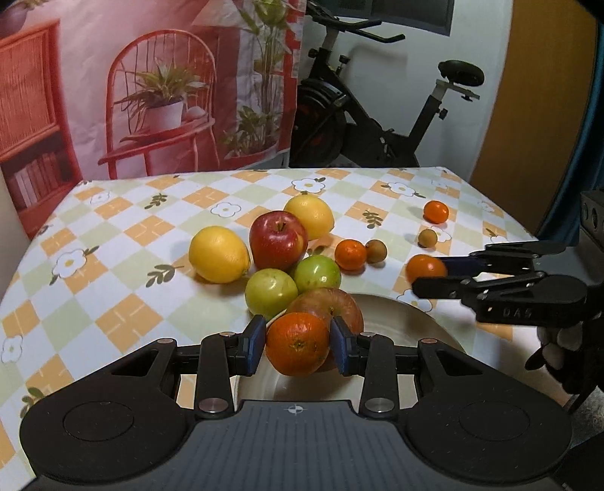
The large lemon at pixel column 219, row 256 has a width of 6.1 cm.
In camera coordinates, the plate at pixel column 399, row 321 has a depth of 25.0 cm.
